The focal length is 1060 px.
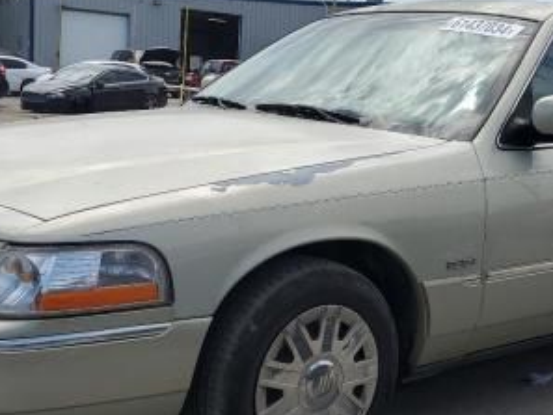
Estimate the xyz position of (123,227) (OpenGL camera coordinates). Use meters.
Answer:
(-0.43, -0.06, -3.00)

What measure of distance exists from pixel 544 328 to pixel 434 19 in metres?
1.38

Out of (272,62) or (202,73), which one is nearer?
(272,62)

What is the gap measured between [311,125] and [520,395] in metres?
1.60

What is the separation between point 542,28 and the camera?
4313mm

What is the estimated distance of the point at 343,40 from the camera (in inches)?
185

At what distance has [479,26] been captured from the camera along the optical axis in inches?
173

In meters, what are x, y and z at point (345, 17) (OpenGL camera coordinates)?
(0.32, 0.88, -5.04)

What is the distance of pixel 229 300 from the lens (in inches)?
127

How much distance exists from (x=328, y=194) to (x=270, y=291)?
0.38 metres

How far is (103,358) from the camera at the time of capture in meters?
2.95

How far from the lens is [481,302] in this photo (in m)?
3.86

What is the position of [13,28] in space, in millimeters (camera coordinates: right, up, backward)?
(-12220, 8269, -51166)

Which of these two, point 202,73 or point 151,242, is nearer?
point 151,242

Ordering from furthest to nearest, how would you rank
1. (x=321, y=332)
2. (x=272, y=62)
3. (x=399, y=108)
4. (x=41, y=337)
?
(x=272, y=62) → (x=399, y=108) → (x=321, y=332) → (x=41, y=337)

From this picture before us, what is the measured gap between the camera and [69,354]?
9.49ft

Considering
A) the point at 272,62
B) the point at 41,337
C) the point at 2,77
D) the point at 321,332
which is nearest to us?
the point at 41,337

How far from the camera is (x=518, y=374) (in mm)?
4923

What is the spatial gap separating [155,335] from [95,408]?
0.86 ft

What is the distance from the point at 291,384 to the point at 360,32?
1.91 metres

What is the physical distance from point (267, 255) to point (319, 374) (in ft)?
1.52

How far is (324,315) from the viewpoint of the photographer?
341 cm

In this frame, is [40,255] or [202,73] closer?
[40,255]
